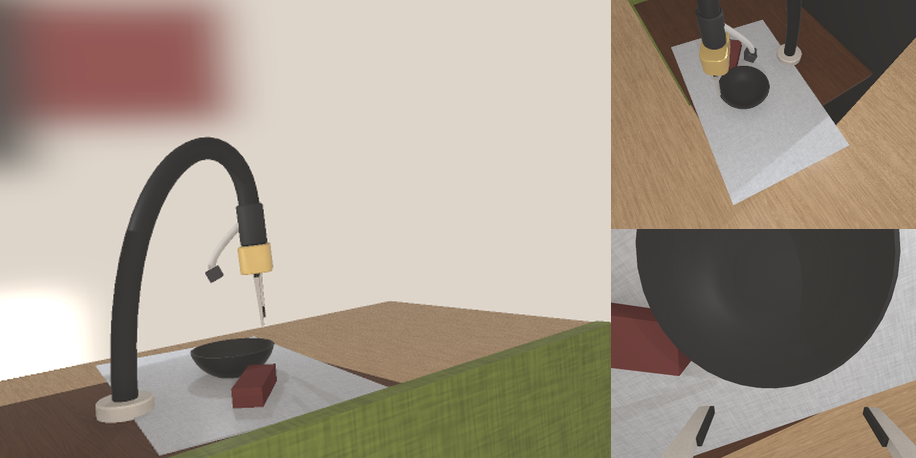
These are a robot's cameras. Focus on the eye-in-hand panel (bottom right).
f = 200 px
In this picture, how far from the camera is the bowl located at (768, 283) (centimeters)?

Its depth is about 17 centimeters.

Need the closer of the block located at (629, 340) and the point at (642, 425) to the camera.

Looks like the block located at (629, 340).

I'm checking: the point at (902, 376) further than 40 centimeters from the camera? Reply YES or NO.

NO.

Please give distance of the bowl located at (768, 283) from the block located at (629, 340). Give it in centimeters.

About 12 centimeters, straight-line.

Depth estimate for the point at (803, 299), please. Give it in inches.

The camera is 7 inches from the point at (803, 299).

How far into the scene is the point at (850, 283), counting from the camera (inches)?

Roughly 6 inches.

